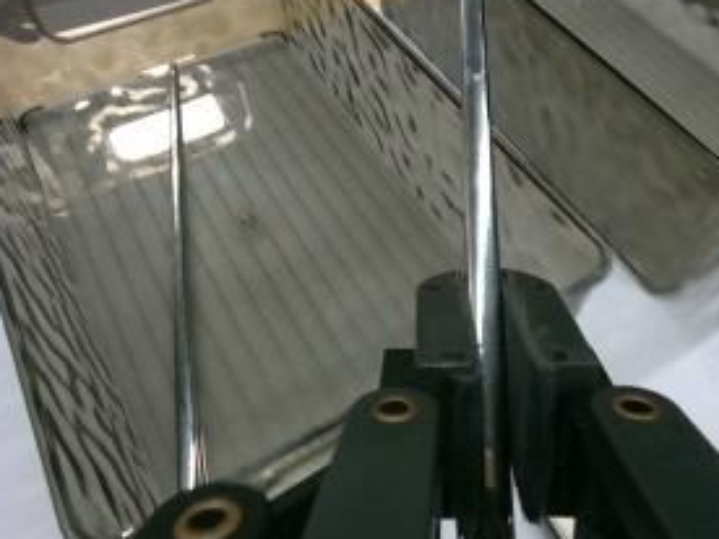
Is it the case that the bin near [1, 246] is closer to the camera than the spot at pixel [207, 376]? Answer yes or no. Yes
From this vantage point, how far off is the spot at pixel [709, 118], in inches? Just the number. 11.6
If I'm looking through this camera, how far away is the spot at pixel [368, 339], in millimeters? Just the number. 230
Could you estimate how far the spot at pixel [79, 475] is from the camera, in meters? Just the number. 0.143
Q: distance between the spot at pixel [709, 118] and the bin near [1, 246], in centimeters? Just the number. 33.1
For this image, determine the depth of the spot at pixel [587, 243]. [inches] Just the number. 6.4
